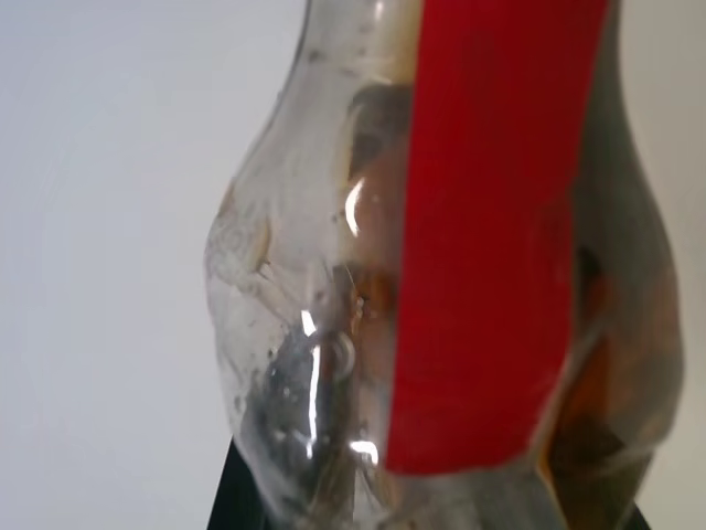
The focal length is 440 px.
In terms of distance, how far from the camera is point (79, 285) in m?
0.292

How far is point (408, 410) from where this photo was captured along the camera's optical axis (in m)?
0.086

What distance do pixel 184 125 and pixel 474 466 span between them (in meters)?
0.264

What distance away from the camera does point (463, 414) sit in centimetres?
10.3

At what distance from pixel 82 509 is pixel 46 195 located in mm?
223

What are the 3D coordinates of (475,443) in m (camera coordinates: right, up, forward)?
(0.020, -0.029, 0.071)

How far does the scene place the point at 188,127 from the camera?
0.877 ft

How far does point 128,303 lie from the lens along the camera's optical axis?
291mm

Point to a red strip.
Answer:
(490,233)

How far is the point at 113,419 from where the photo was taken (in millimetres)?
302

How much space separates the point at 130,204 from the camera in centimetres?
28.0

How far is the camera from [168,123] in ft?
0.881

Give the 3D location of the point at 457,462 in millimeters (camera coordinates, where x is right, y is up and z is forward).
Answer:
(16, -29, 65)
